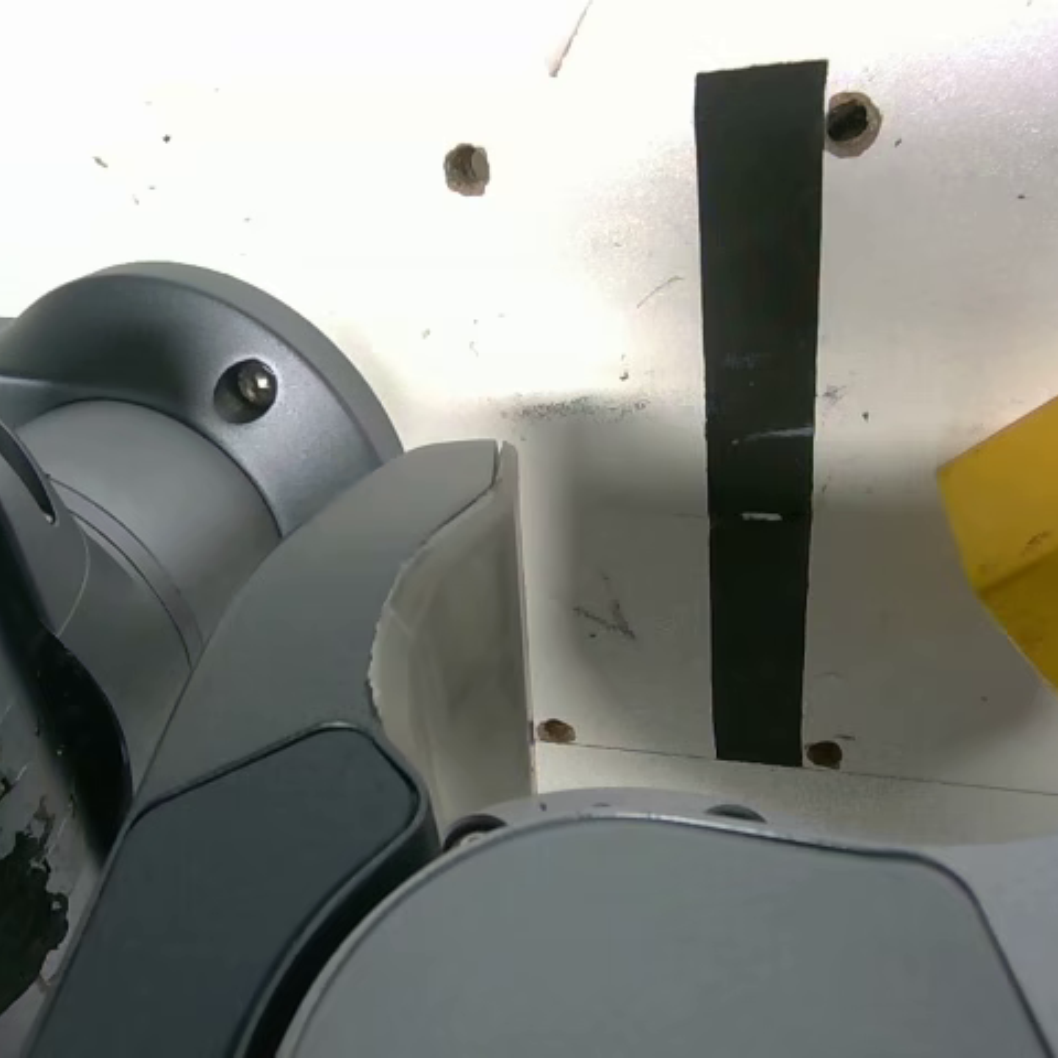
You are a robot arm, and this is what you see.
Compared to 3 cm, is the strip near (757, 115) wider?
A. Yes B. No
B
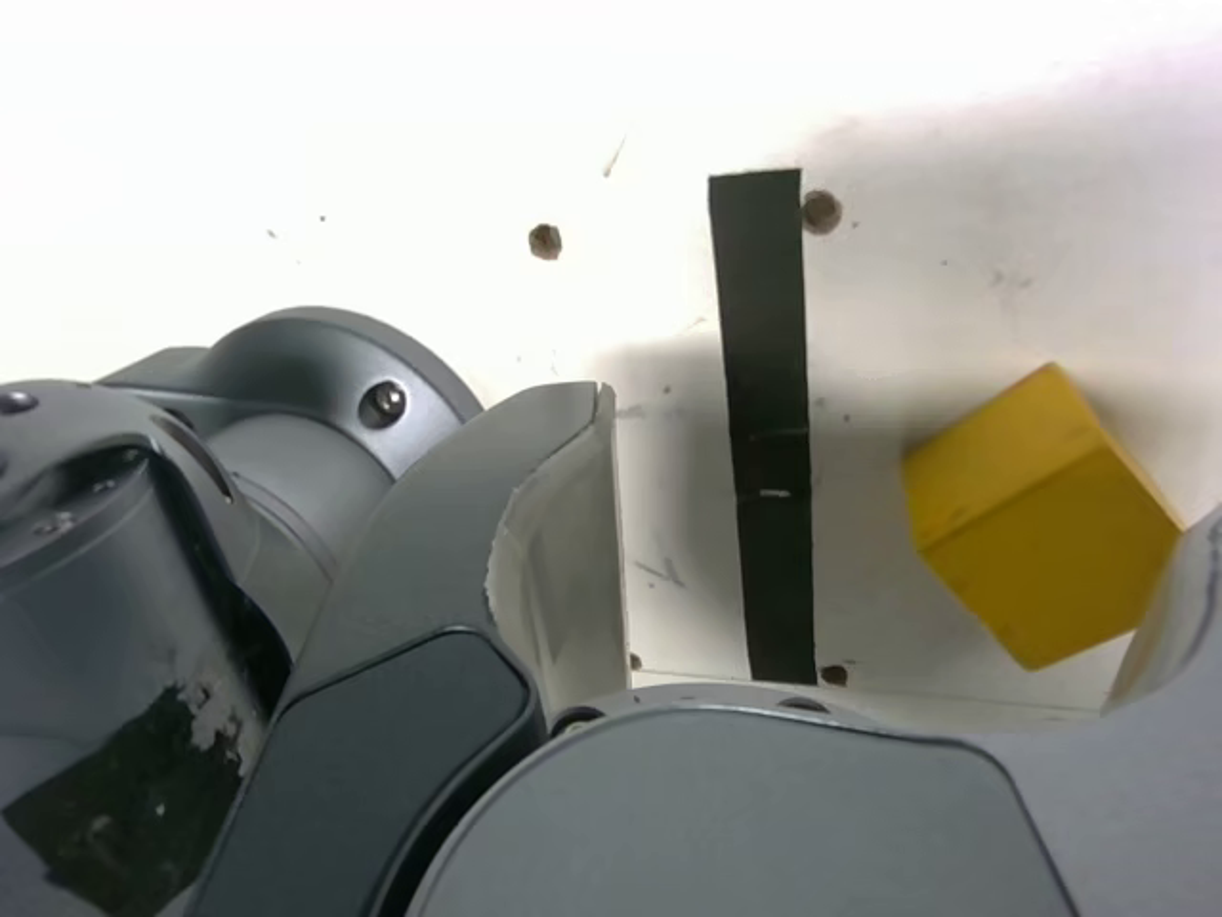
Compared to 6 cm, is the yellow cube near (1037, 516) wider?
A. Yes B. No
B
